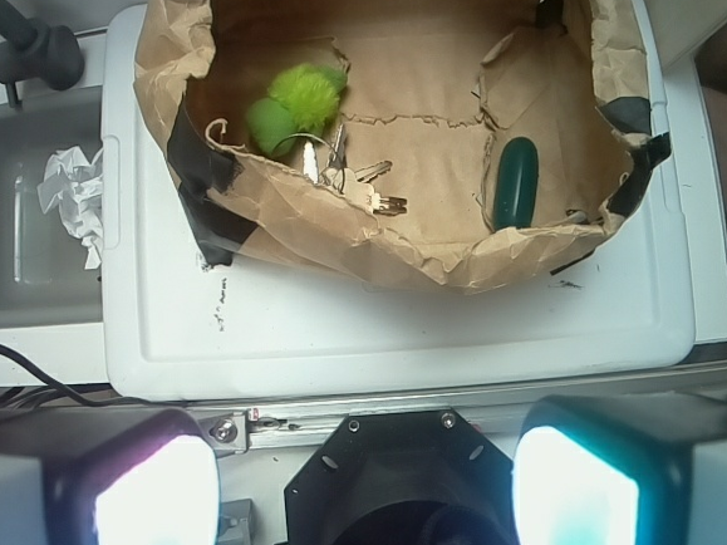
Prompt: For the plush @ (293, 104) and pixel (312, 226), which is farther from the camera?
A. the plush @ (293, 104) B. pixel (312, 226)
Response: A

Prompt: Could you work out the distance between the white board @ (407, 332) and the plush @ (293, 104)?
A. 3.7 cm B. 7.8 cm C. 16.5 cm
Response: C

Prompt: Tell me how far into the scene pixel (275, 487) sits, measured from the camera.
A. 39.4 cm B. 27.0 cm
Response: B

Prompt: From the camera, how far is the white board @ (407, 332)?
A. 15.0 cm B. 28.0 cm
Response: B

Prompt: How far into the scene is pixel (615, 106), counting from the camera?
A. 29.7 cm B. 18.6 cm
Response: B

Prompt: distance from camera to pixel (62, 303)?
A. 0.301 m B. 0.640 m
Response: A

